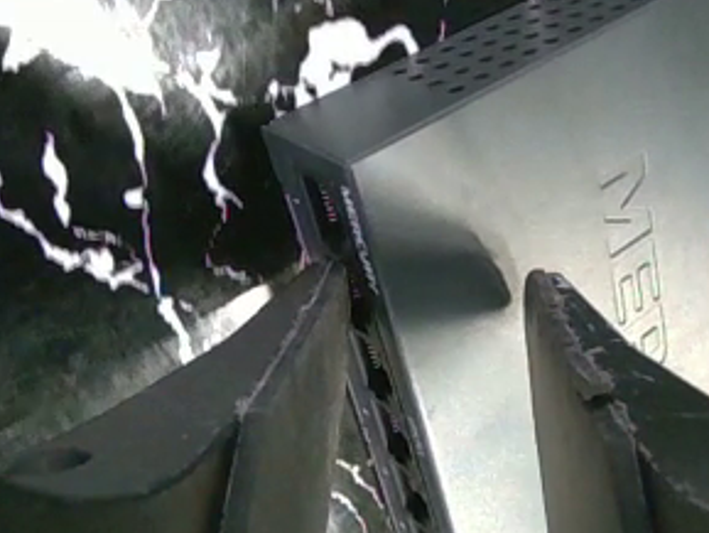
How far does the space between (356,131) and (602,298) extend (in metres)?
0.058

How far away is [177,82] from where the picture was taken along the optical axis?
13.8 centimetres

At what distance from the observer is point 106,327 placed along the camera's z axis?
0.146 meters

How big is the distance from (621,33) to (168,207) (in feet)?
0.251

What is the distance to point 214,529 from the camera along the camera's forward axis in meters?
0.072

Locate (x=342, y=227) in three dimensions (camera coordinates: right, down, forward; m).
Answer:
(-0.002, -0.006, 0.140)

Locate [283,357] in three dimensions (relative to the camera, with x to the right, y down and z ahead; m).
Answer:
(-0.007, 0.009, 0.105)

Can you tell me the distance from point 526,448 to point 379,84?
2.68 inches

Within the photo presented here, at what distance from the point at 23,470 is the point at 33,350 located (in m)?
0.066

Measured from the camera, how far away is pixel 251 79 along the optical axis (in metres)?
0.144

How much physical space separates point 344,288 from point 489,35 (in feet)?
0.160

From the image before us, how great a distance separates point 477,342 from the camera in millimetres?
153

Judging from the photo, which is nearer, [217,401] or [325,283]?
[217,401]

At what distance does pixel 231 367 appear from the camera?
103 mm

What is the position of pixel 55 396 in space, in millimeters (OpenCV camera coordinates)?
(-43, 18, 145)

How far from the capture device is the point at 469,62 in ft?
0.490

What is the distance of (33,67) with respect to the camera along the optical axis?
12.7 centimetres

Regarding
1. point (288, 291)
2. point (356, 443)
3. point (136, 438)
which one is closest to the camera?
point (136, 438)

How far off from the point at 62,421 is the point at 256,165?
0.154 feet

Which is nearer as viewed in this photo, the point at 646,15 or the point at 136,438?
the point at 136,438

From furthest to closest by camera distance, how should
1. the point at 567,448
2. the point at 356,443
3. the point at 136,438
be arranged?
the point at 356,443
the point at 567,448
the point at 136,438

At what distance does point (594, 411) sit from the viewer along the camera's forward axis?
0.092 m

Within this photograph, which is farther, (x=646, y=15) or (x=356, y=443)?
(x=356, y=443)
